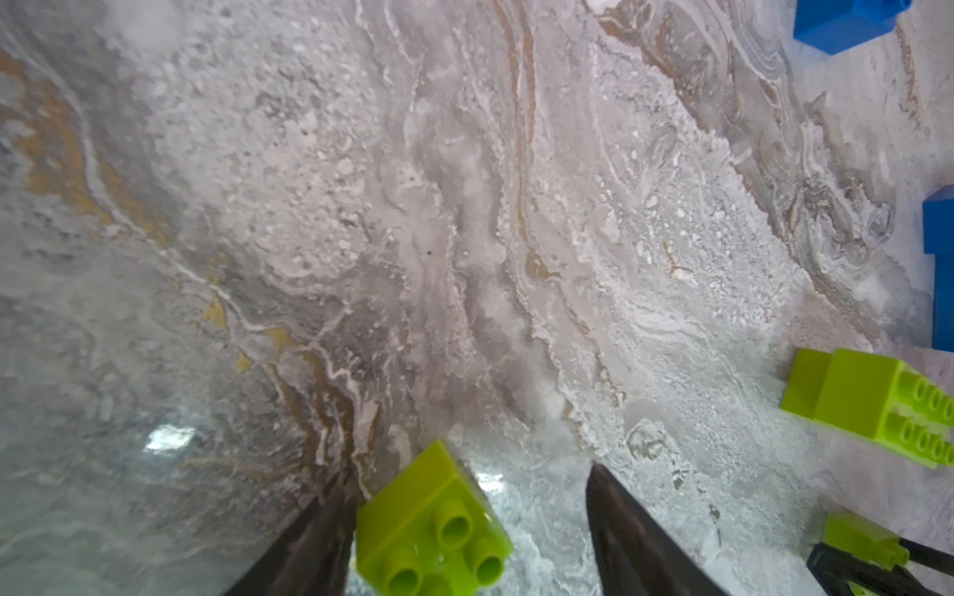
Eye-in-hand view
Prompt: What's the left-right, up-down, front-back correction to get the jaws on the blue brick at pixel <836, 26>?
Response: The fingertips need to go 0.150 metres to the right, 0.118 metres up and 0.107 metres forward.

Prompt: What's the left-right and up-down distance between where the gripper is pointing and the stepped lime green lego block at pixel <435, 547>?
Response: You'd go 0.010 metres to the left and 0.007 metres down.

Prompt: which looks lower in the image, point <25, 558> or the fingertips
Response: Point <25, 558> is lower in the image.

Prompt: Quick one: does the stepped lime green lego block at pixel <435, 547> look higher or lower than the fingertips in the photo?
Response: In the photo, the stepped lime green lego block at pixel <435, 547> appears lower than the fingertips.

